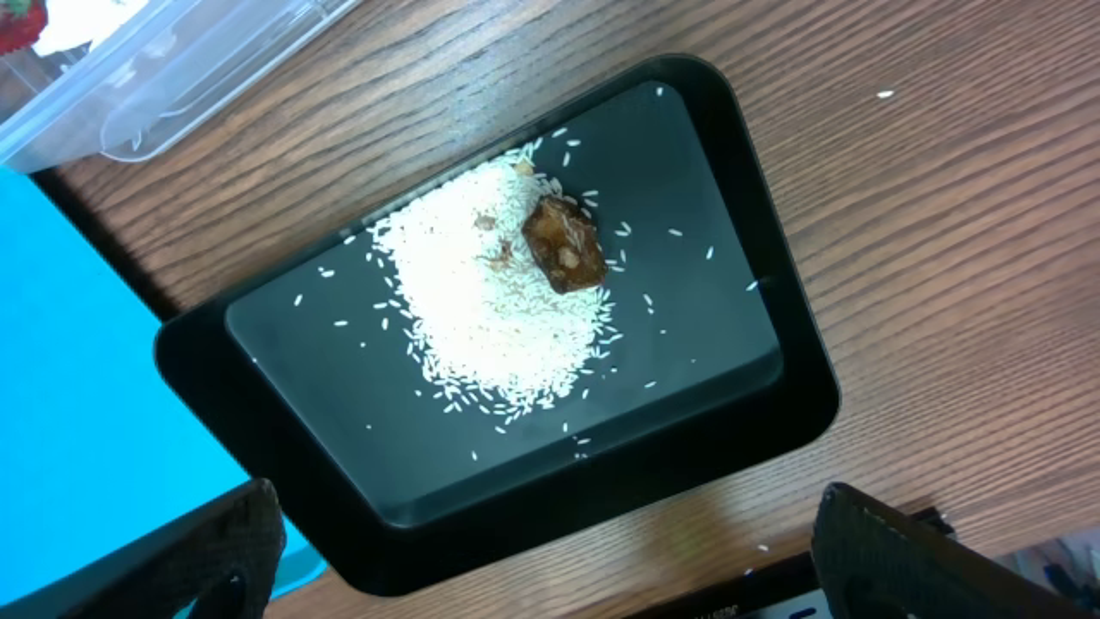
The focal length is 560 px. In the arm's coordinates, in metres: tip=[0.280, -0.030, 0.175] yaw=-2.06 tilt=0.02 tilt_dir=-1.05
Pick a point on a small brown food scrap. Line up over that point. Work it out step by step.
Small brown food scrap: at (559, 231)
Going straight down, the gripper lands at: (544, 239)
Offset right in the picture ≈ 0.007 m
Offset up in the picture ≈ 0.004 m
Picture right, in the arm's axes = (cos(yaw), sin(yaw)) = (cos(-2.06), sin(-2.06)) = (-0.470, -0.883)
Picture up, in the arm's axes = (-sin(yaw), cos(yaw)) = (0.883, -0.470)
Move = offset right × picture right + offset up × picture up = 0.007 × (-0.470, -0.883) + 0.004 × (0.883, -0.470) = (0.000, -0.008) m
Target = tip + move = (0.280, -0.030) + (0.000, -0.008) = (0.280, -0.038) m
Length of the move = √(0.000² + (-0.008)²) = 0.008 m
Lined up to begin with (within 0.02 m)? 0.008 < 0.02, so yes
